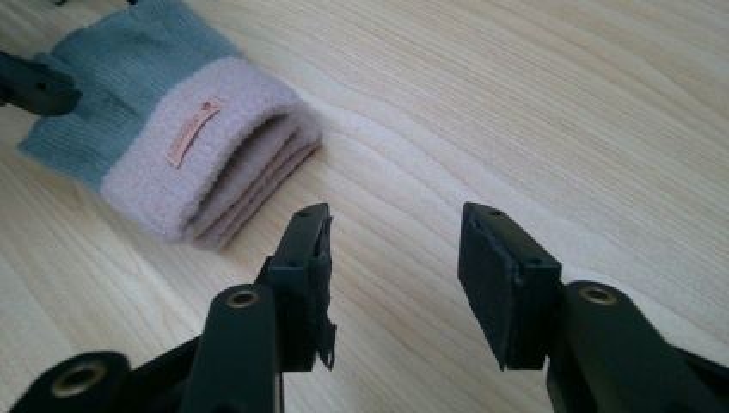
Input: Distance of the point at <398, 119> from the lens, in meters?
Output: Approximately 0.186 meters.
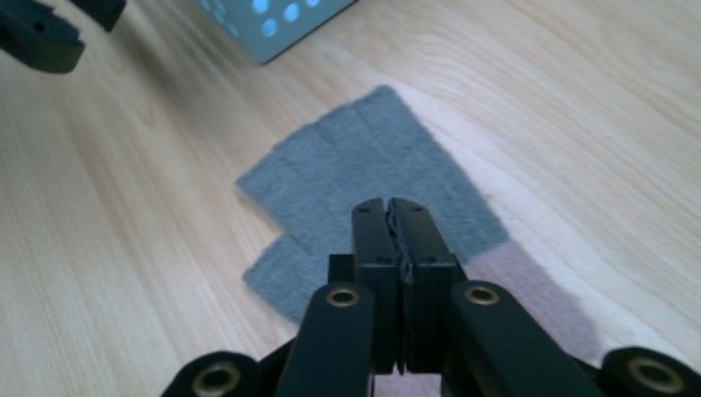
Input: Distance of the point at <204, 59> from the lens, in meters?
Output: Approximately 0.239 meters.
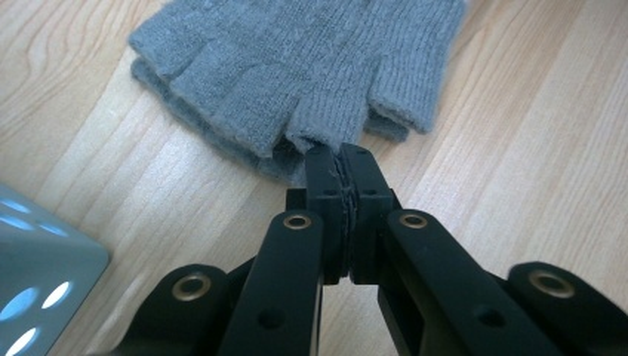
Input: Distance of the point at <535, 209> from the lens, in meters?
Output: Approximately 0.142 meters.
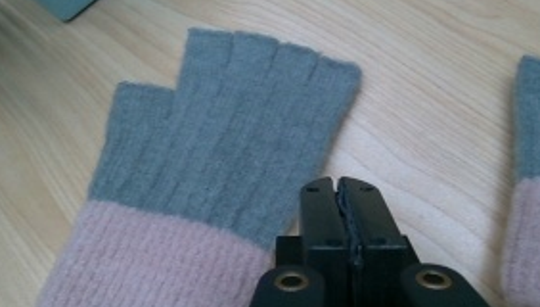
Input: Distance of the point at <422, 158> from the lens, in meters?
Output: Approximately 0.186 meters.
